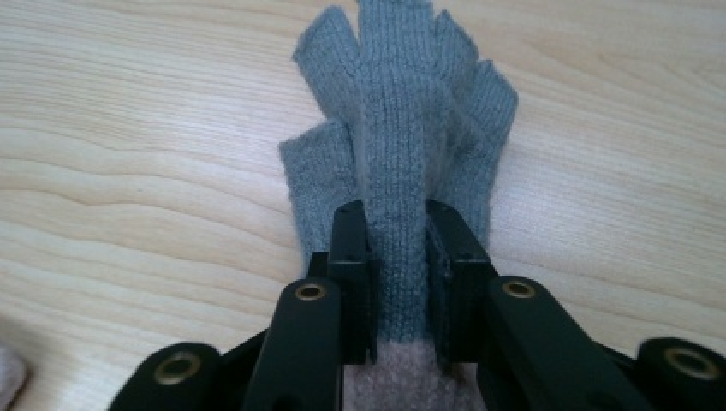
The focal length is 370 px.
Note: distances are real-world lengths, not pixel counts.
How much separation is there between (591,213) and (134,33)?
0.775 ft

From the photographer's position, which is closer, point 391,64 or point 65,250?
point 391,64

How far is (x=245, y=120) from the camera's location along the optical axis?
6.76 inches

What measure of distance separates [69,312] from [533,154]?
0.653 feet

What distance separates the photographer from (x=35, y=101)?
183mm

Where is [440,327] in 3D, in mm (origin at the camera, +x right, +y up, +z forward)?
(17, -26, 79)

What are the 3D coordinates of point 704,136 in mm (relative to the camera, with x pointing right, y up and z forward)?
(143, 29, 155)

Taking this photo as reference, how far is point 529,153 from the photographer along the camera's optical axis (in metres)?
0.157

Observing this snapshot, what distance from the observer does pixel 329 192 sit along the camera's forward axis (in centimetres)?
13.1

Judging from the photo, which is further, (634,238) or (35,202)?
(35,202)

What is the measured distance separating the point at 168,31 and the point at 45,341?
154mm

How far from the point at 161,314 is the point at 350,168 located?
94mm

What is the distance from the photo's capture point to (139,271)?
0.493 ft

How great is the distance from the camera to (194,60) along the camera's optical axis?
18.6 centimetres

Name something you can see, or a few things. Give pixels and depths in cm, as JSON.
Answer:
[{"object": "pink cuff", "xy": [399, 381], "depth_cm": 8.6}]

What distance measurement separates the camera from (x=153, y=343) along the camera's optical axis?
140 millimetres

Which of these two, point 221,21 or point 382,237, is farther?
point 221,21

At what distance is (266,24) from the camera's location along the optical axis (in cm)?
19.1
